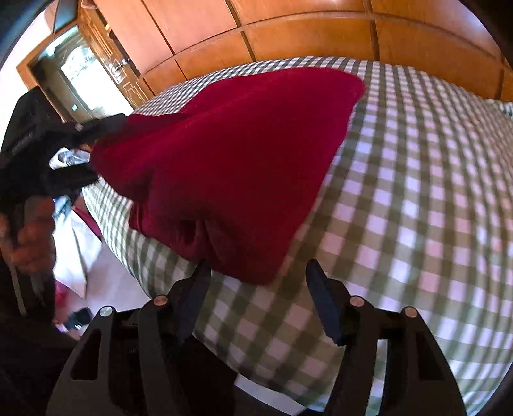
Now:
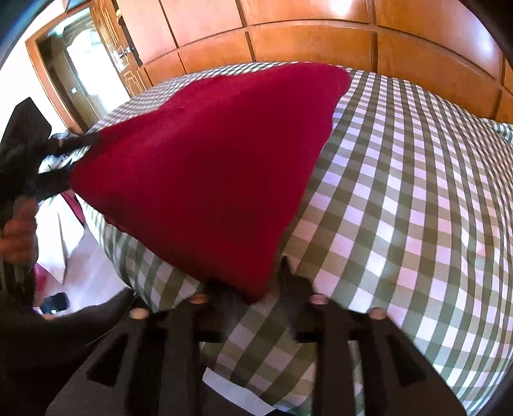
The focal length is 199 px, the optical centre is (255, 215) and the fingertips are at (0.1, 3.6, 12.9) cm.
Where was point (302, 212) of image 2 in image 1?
[322, 221]
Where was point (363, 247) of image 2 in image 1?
[386, 255]
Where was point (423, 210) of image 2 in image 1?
[440, 210]
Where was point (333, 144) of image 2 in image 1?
[349, 149]
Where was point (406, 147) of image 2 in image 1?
[420, 142]
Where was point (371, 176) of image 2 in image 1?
[389, 179]
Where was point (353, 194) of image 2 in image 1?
[372, 201]
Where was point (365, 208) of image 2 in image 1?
[384, 214]
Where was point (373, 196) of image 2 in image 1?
[392, 201]
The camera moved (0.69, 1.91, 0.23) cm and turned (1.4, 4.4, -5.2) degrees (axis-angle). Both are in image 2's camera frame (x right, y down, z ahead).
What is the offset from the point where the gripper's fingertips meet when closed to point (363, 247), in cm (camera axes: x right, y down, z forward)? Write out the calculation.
In image 1: (386, 255)
Lens distortion: too large to triangulate
Depth ≈ 13.6 cm
Right of the camera ≈ 8.4 cm
Down from the camera ≈ 2.5 cm
Offset = (right, down, depth) - fingertips = (8.4, 2.5, 13.6) - (0.1, 3.6, 12.9) = (8.3, -1.1, 0.7) cm
If I closed now, would that point be between the fingertips? no
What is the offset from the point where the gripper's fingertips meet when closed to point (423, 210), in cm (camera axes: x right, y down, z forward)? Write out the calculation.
In image 1: (440, 210)
Lens distortion: too large to triangulate
Depth ≈ 13.7 cm
Right of the camera ≈ 15.8 cm
Down from the camera ≈ -0.4 cm
Offset = (right, down, depth) - fingertips = (15.8, -0.4, 13.7) - (0.1, 3.6, 12.9) = (15.7, -4.0, 0.8) cm
If I closed now, would that point be between the fingertips? no
